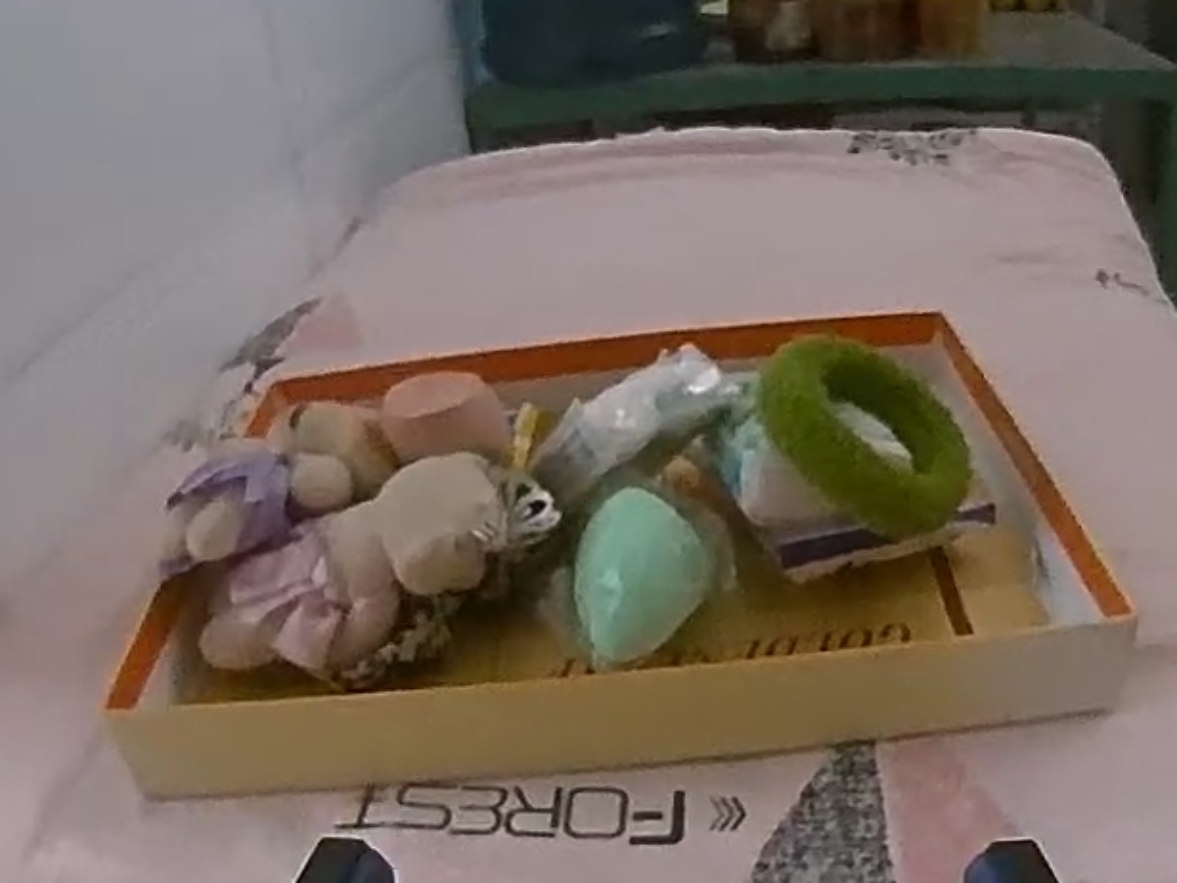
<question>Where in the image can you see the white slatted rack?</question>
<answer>Not in view</answer>
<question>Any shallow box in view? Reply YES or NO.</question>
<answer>YES</answer>
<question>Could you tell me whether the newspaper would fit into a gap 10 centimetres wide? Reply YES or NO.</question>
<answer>Newspaper not found</answer>
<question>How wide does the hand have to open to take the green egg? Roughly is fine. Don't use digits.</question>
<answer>Five centimetres</answer>
